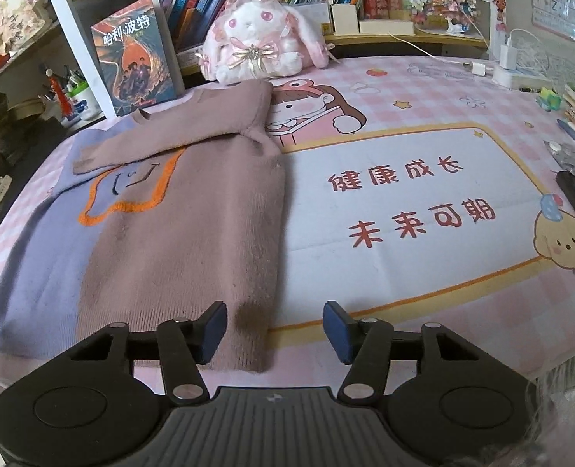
the spot at pixel column 274, row 69 depth value ... 43.8 centimetres.
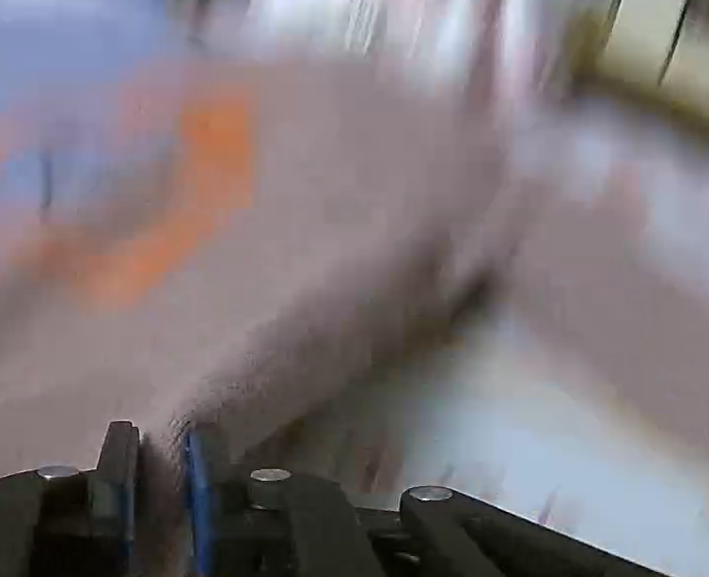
the spot at pixel column 369, row 432 depth value ... 23.6 centimetres.
